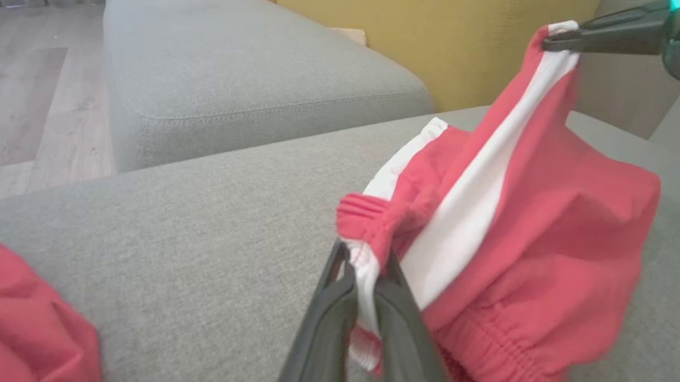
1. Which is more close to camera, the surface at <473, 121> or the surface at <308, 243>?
surface at <308, 243>
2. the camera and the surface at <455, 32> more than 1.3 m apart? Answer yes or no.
no
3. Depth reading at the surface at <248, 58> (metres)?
0.543
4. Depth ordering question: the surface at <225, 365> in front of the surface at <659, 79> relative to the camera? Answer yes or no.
yes
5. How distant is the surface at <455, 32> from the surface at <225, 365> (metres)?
0.681
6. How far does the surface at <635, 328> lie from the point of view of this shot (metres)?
0.152
